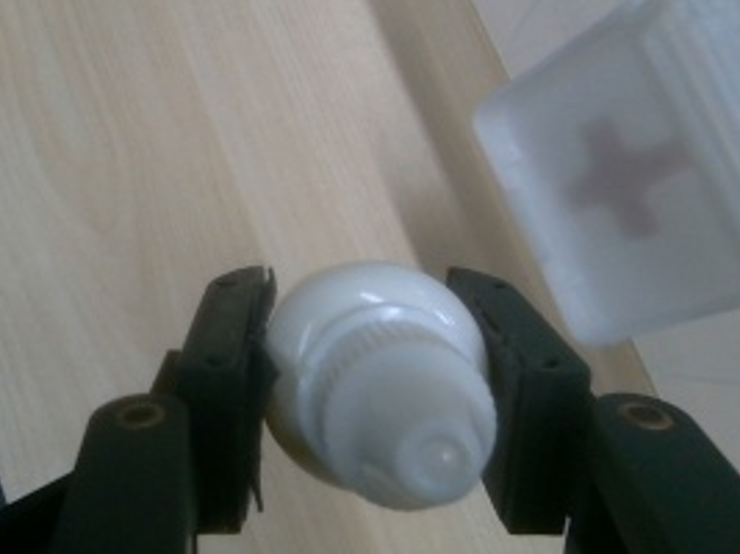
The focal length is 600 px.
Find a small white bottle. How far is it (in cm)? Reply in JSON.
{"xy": [383, 405], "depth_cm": 7.1}
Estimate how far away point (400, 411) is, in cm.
7.0
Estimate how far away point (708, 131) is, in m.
0.12
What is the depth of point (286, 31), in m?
0.21
